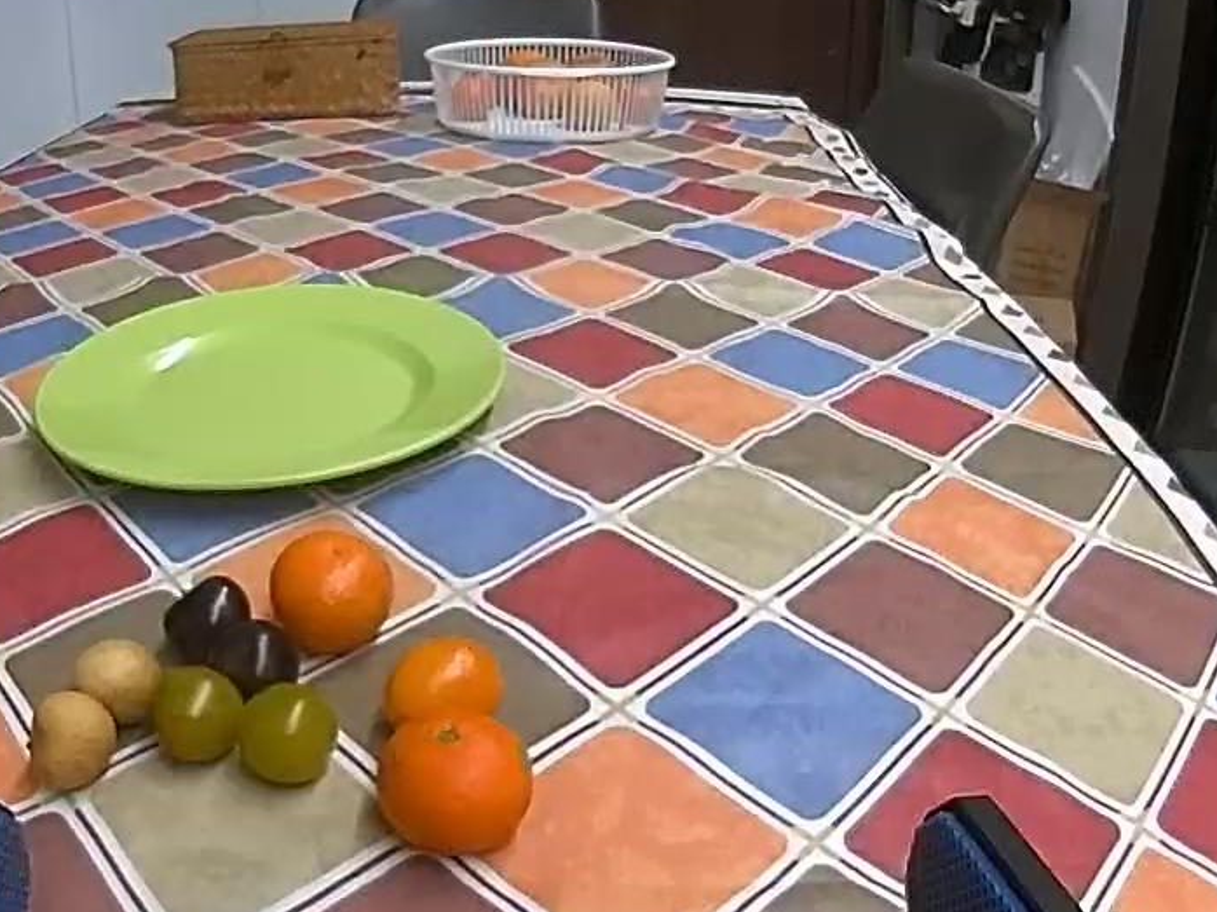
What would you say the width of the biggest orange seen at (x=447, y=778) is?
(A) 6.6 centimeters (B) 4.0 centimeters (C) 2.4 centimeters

(B) 4.0 centimeters

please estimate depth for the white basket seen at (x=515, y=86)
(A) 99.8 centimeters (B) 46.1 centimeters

(A) 99.8 centimeters

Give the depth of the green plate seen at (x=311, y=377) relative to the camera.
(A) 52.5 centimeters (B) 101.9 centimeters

(A) 52.5 centimeters

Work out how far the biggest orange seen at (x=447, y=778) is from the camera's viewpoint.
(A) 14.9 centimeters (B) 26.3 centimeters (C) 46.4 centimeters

(B) 26.3 centimeters

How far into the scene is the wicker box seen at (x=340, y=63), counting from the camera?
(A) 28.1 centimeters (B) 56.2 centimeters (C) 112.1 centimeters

(C) 112.1 centimeters

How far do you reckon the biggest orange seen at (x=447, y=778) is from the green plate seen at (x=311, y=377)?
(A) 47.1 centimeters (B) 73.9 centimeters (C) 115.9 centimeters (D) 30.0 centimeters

(D) 30.0 centimeters

